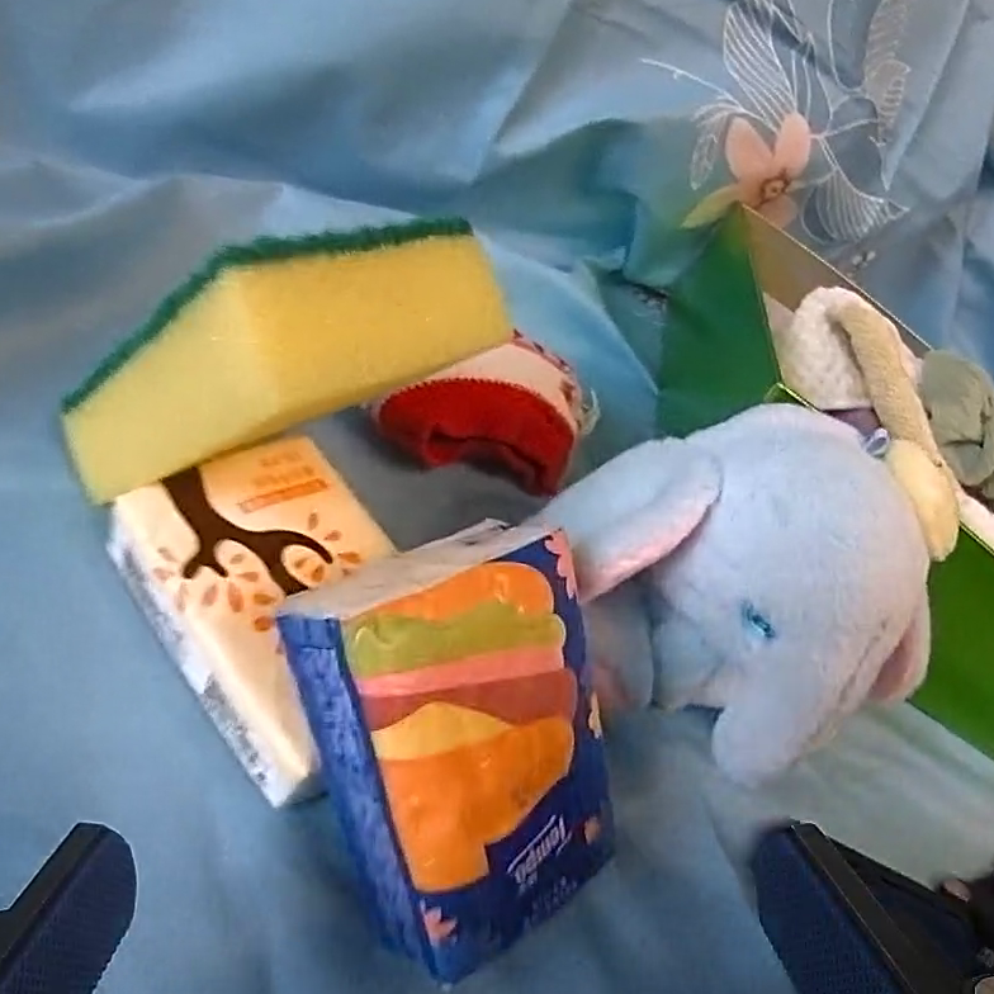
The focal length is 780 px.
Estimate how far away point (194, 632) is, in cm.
14.9
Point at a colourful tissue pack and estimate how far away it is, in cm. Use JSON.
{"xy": [468, 741], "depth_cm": 12.6}
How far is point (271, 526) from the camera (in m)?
0.164
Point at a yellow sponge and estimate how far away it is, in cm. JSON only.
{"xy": [290, 349], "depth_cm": 11.5}
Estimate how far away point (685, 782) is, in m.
0.197
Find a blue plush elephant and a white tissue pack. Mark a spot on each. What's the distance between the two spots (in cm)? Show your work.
Blue plush elephant: at (784, 576), depth ≈ 14.4 cm
White tissue pack: at (238, 604), depth ≈ 15.2 cm
Difference in the image plane ≈ 10.8 cm
Depth difference = 15.2 - 14.4 = 0.8 cm
Total distance = sqrt(difference in the image plane^2 + depth difference^2) = sqrt(10.8^2 + 0.8^2) = 10.8 cm
